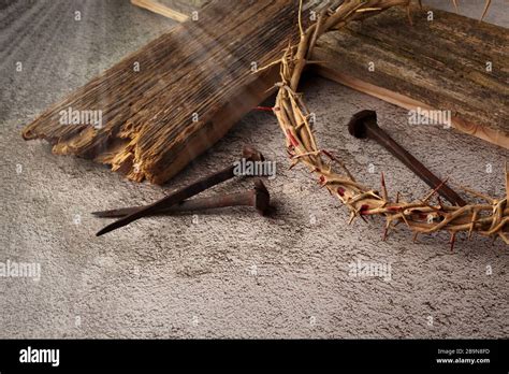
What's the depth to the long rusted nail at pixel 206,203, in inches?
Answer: about 40.6in
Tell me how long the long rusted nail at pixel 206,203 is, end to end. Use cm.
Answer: about 14.5cm
